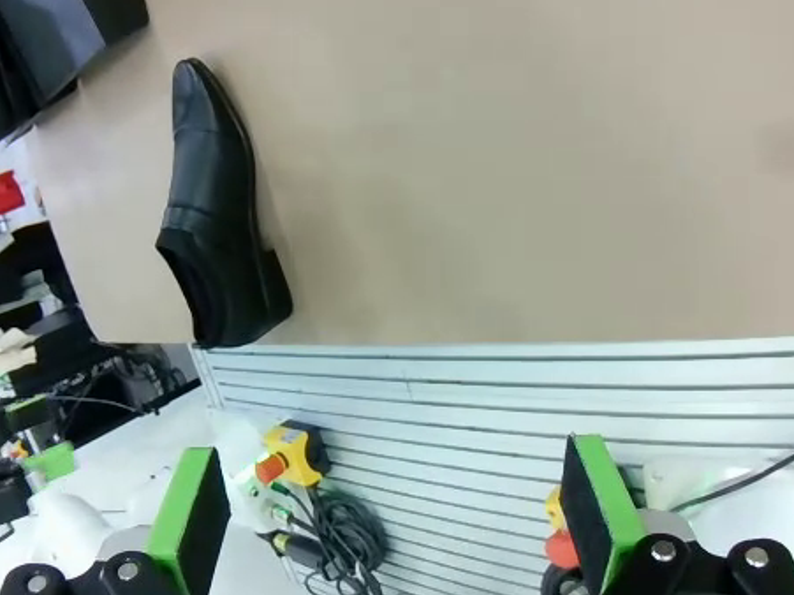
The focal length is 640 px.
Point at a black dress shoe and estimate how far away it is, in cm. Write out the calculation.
Position in the image: (233, 282)
Endpoints: (172, 75), (242, 344)
Size in the image = √((242 - 172)² + (344 - 75)²) = 278 px
Real size ≈ 26.4 cm
Distance = focal length · real size / size in the image = 640 · 26.4 / 278 = 60.8 cm
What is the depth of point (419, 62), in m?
0.43
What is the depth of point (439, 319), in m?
0.50
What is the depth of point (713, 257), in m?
0.34
